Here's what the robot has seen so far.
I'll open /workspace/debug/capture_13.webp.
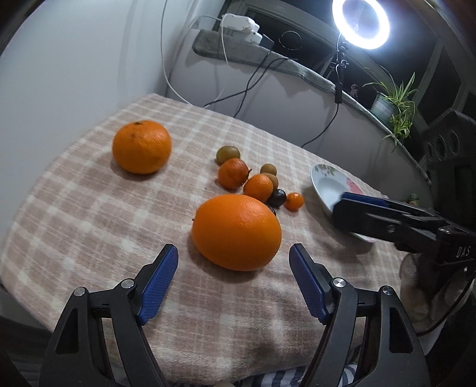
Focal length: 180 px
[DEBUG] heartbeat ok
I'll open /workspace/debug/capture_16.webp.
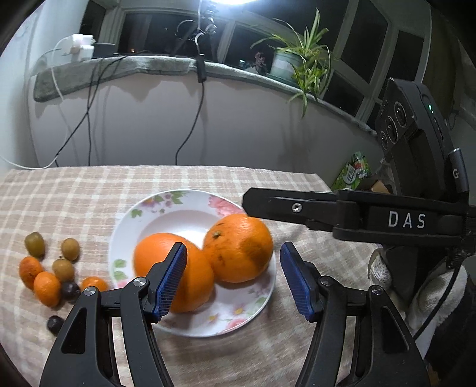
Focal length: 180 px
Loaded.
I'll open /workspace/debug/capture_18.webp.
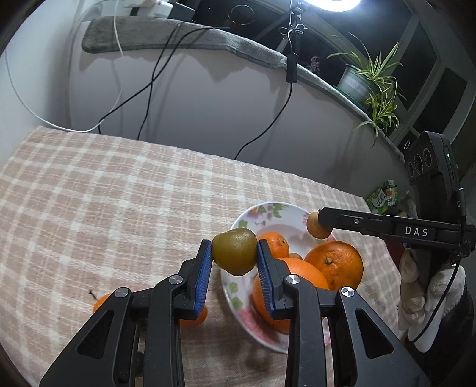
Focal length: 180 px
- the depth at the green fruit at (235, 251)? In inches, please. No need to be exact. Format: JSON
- {"estimate_in": 4}
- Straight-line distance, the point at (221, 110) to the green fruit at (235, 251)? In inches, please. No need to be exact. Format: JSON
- {"estimate_in": 14}
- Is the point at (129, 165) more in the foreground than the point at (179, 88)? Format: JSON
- {"estimate": true}
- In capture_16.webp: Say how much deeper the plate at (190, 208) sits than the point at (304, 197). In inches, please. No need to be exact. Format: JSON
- {"estimate_in": 6}
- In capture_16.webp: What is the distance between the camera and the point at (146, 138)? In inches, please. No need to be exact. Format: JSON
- {"estimate_in": 16}
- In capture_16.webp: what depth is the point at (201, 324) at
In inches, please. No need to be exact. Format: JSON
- {"estimate_in": 5}
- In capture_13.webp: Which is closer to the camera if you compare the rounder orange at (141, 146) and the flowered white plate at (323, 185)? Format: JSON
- {"estimate": "rounder orange"}
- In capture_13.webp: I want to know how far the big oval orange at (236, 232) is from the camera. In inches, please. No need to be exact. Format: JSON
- {"estimate_in": 5}
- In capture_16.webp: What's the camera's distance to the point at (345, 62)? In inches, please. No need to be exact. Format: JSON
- {"estimate_in": 40}
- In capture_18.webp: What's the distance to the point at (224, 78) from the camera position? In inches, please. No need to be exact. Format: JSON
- {"estimate_in": 13}
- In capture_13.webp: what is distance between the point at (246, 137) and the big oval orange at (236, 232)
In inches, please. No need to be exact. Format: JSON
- {"estimate_in": 10}
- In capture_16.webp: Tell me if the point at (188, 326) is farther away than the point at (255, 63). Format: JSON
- {"estimate": false}
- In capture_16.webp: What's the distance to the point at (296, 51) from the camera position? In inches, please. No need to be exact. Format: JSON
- {"estimate_in": 15}
